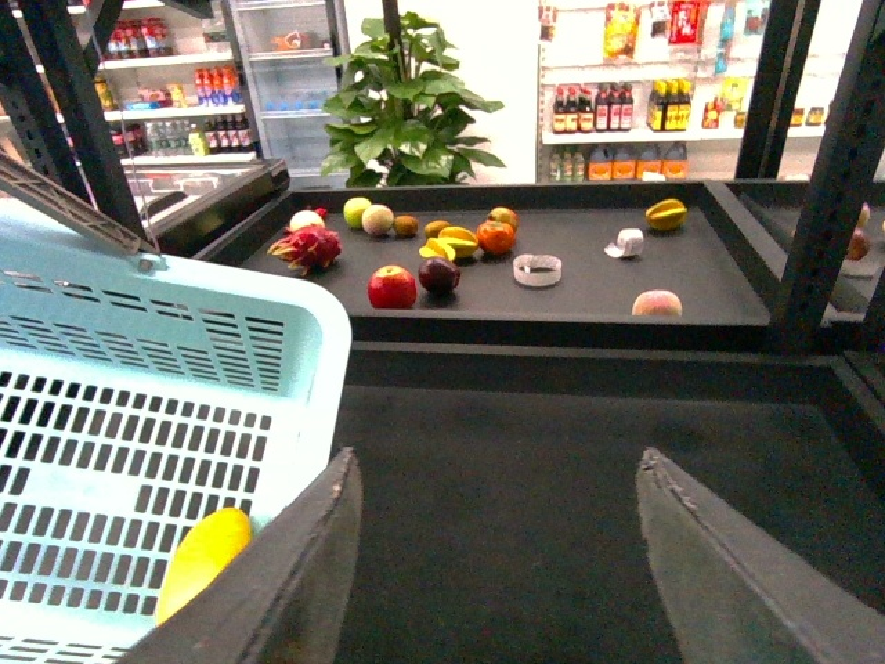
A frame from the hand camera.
Quick one: is the basket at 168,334 leftward of the tool tip? Write 1 for yes and 0 for no. Answer: 1
Quick one: is the mango leftward of the tool tip? Write 1 for yes and 0 for no. Answer: 1
What's the image-vertical offset of the mango from the gripper's line in the wrist camera in meters? Use signs: + is down. Answer: 0.263
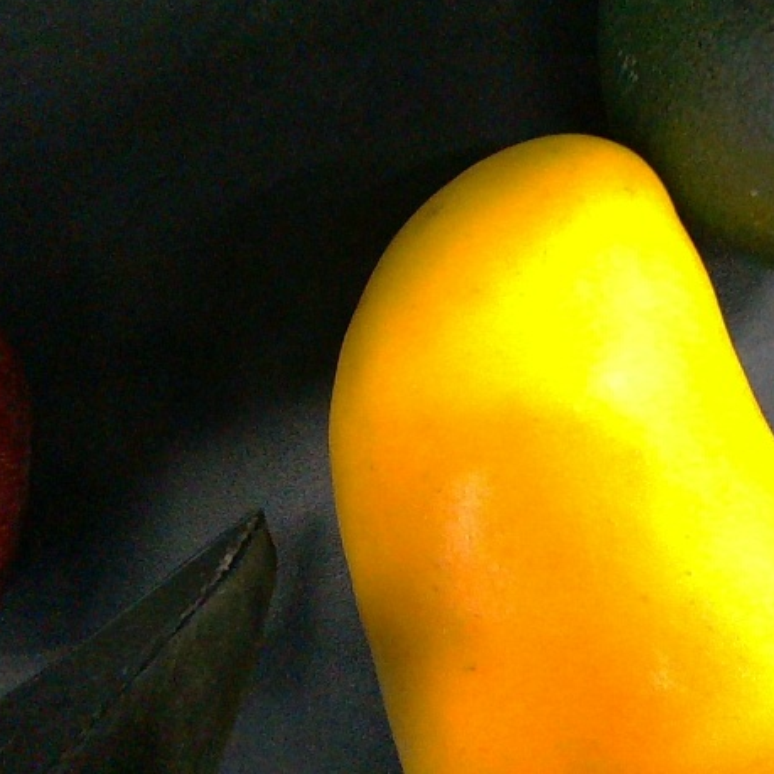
What's the image-vertical offset of the yellow mango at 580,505 from the gripper's line in the wrist camera in meters? Use signs: + is down. Answer: -0.022
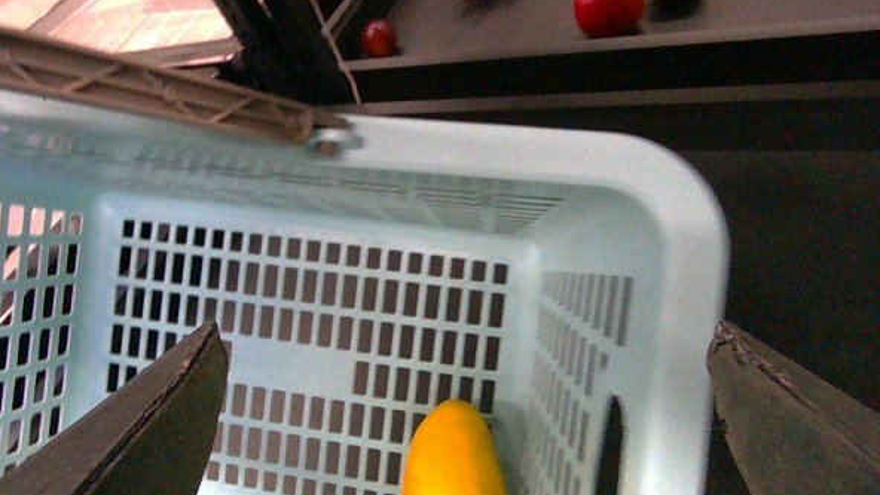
What's the image-vertical offset of the mango at 452,485 from the gripper's line in the wrist camera in meters? Positive means down. Answer: 0.216
